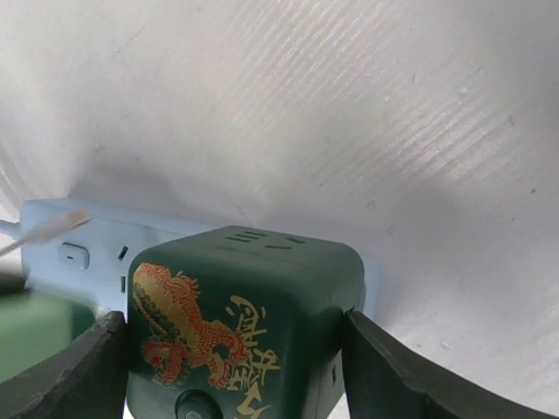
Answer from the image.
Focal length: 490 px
[request] Determine if the end effector, advanced 40mm along its pointing direction, would still be short of the small light blue power strip.
[reply] Yes
[request] Relative to the gripper, how far over to the left or right is the small light blue power strip?
[reply] I'd say 74mm to the left.
